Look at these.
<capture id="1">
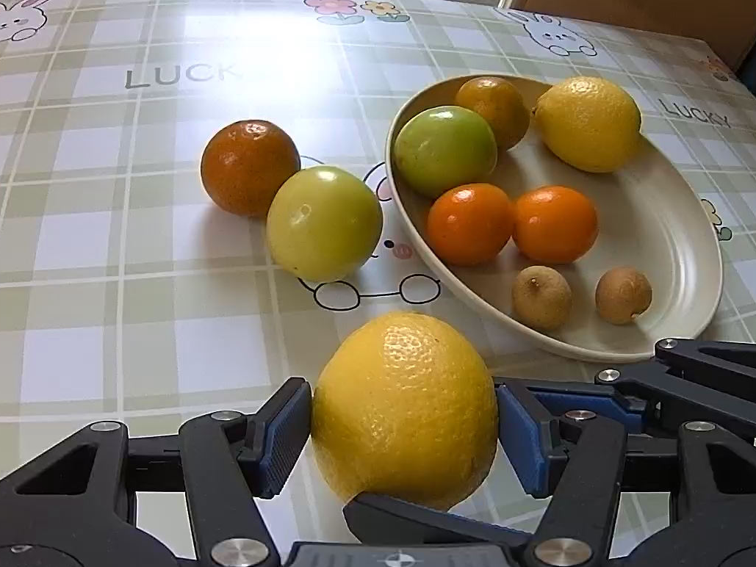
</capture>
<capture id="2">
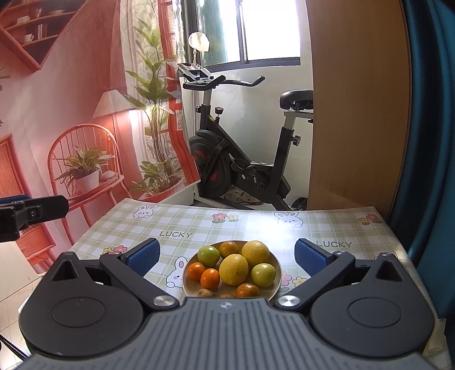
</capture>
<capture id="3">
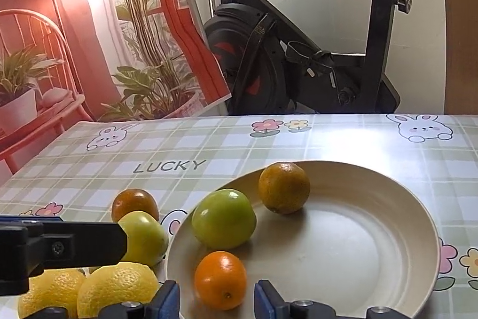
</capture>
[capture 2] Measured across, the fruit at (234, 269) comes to 2.1in.
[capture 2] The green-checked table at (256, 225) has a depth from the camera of 21.8in.
